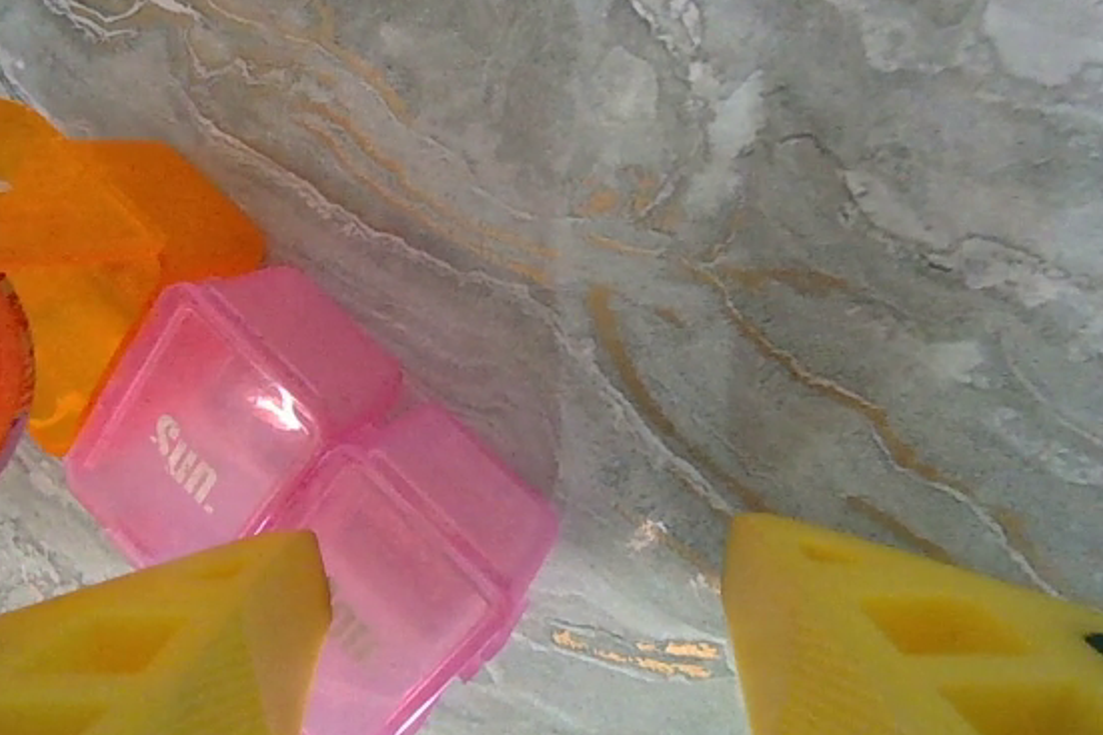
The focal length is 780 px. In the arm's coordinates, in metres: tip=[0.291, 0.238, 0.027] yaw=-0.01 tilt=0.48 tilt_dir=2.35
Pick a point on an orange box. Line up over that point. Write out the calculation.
Orange box: at (131, 231)
Spot straight below the gripper: (522, 557)
Offset right in the picture ~ -0.043 m
Offset up in the picture ~ 0.040 m
Picture right, in the arm's axes = (cos(yaw), sin(yaw)) = (cos(-0.01), sin(-0.01)) = (1.000, -0.010)
Picture up, in the arm's axes = (-sin(yaw), cos(yaw)) = (0.010, 1.000)
Move = offset right * picture right + offset up * picture up = -0.043 * (1.000, -0.010) + 0.040 * (0.010, 1.000) = (-0.043, 0.040) m
Goal = tip + move = (0.291, 0.238) + (-0.043, 0.040) = (0.248, 0.278) m
Length of the move = sqrt((-0.043)**2 + 0.040**2) = 0.059 m
Lined up before the move (within 0.02 m)? 0.059 >= 0.02, so no
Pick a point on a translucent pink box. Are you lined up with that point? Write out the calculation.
Translucent pink box: at (221, 431)
Spot straight below the gripper: (522, 557)
Offset right in the picture ~ -0.034 m
Offset up in the picture ~ 0.016 m
Picture right, in the arm's axes = (cos(yaw), sin(yaw)) = (cos(-0.01), sin(-0.01)) = (1.000, -0.010)
Picture up, in the arm's axes = (-sin(yaw), cos(yaw)) = (0.010, 1.000)
Move = offset right * picture right + offset up * picture up = -0.034 * (1.000, -0.010) + 0.016 * (0.010, 1.000) = (-0.034, 0.016) m
Goal = tip + move = (0.291, 0.238) + (-0.034, 0.016) = (0.257, 0.254) m
Length of the move = sqrt((-0.034)**2 + 0.016**2) = 0.038 m
Lined up (within 0.02 m)? 0.038 >= 0.02, so no
